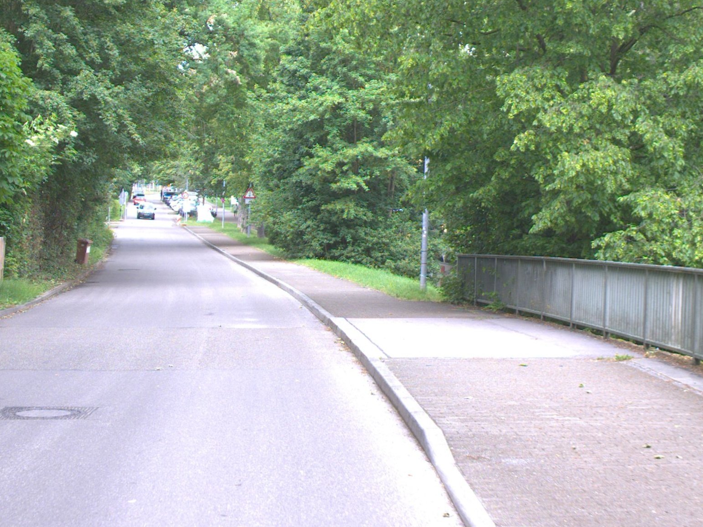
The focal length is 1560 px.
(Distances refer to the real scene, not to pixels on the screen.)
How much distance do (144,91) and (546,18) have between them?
17.4 meters

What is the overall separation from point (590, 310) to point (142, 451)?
39.1 ft

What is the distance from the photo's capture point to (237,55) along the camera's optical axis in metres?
72.4

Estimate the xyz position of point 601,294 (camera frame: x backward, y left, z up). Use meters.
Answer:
(-20.92, -3.34, -0.42)

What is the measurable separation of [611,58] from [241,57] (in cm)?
4765

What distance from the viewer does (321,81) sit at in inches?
2423

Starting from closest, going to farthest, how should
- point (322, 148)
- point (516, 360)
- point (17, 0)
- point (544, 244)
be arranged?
1. point (516, 360)
2. point (544, 244)
3. point (17, 0)
4. point (322, 148)

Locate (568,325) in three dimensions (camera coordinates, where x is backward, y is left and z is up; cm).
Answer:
(-2260, -313, -89)

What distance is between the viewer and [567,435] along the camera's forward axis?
10846 mm

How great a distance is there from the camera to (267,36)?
73.0m

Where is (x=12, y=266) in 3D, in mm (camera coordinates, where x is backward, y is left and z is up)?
(-34012, 7399, -71)

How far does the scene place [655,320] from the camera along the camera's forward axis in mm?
17904

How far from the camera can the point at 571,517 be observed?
815 centimetres

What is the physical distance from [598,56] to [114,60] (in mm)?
19401

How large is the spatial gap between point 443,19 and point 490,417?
1417cm

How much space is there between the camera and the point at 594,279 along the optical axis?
69.9 feet

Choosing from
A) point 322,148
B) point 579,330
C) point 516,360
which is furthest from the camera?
point 322,148

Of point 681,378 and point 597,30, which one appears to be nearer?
point 681,378

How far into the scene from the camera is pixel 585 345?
1855 cm

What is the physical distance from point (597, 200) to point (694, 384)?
8.25m

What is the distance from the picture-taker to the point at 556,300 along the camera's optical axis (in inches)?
941

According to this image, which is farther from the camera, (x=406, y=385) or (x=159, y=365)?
(x=159, y=365)

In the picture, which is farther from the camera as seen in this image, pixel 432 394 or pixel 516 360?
pixel 516 360
